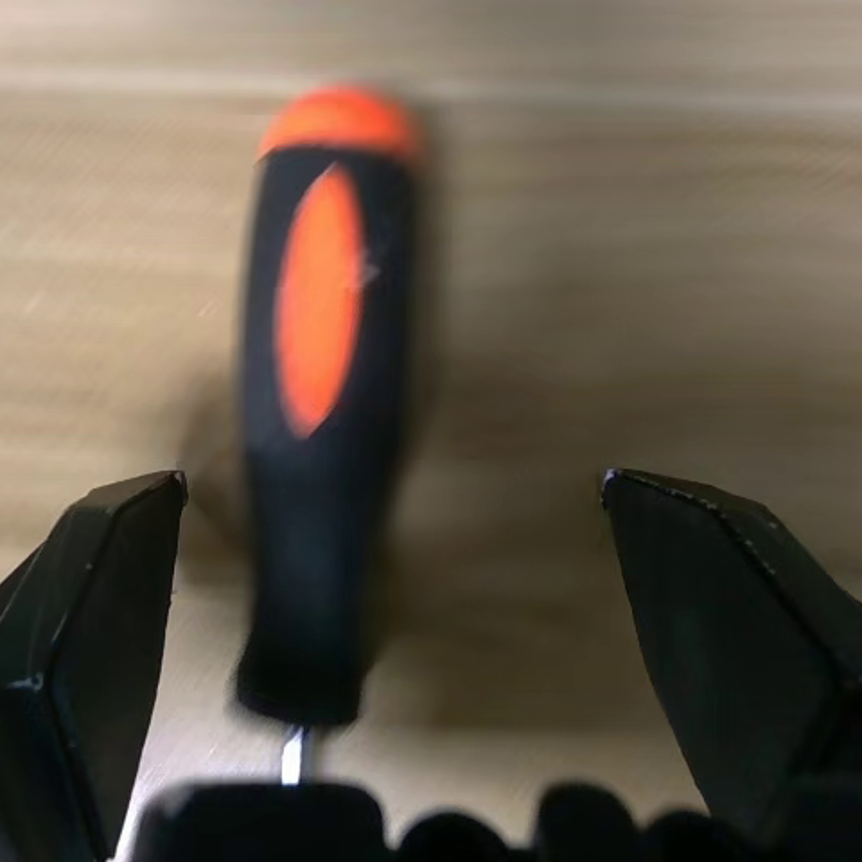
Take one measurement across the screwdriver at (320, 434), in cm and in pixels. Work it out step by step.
Actual size ~ 2.1 cm
Edge pixels: (244, 429), (401, 441)
Apparent size = sqrt((401 - 244)**2 + (441 - 429)**2) = 157 px
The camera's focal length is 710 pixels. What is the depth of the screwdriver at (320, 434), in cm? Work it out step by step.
Depth = focal length * actual size / apparent size = 710 * 2.1 / 157 = 9.5 cm
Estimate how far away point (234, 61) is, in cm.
11.7
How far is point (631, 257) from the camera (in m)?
0.11
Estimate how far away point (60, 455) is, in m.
0.11
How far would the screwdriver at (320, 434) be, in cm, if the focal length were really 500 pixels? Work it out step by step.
Depth = focal length * actual size / apparent size = 500 * 2.1 / 157 = 6.7 cm
